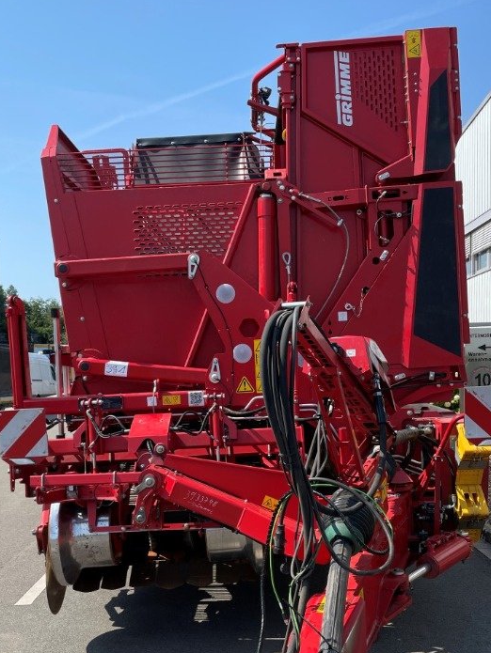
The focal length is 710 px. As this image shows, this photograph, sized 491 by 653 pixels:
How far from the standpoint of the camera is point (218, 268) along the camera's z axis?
510 centimetres

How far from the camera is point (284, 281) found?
510cm

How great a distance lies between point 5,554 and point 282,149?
200 inches

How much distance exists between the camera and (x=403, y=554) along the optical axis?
4700 mm

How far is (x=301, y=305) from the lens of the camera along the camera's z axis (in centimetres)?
292

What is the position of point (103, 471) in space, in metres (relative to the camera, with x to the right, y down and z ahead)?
(-1.00, 1.02, 4.91)

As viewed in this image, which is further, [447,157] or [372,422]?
[447,157]

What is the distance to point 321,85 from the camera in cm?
536

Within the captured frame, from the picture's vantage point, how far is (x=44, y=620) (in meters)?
5.31

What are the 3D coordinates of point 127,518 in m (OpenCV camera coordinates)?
(-0.78, 1.27, 4.57)

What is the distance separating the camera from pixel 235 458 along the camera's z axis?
485cm

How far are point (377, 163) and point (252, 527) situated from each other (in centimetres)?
280

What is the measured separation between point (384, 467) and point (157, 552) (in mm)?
1865

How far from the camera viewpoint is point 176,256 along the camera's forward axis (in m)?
5.11

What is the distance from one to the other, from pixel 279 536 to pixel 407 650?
4.92 ft

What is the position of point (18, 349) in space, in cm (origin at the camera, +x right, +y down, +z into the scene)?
(-161, 17, 499)

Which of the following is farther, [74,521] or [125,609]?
[125,609]

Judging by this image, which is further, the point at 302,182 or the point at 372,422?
the point at 302,182

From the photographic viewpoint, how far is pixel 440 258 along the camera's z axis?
16.3 ft

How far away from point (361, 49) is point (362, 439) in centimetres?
290

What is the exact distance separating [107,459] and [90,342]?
3.26ft
